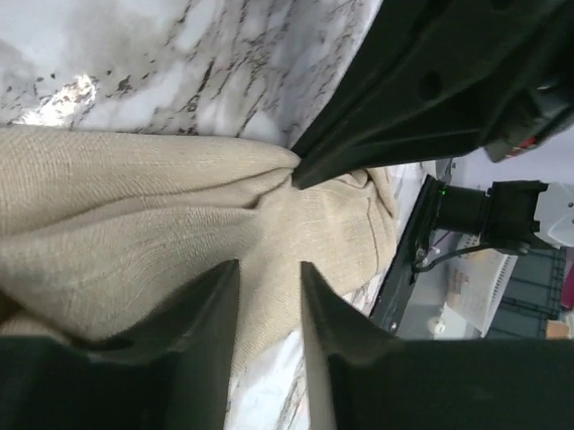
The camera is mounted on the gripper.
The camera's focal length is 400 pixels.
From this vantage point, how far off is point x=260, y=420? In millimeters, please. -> 222 millimeters
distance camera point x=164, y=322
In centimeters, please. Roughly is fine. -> 9 centimeters
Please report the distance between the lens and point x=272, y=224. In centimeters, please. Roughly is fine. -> 17 centimeters
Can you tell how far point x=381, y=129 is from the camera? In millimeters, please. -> 139 millimeters
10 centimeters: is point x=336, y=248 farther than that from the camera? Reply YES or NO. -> YES
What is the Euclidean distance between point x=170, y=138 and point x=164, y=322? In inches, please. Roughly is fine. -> 2 inches
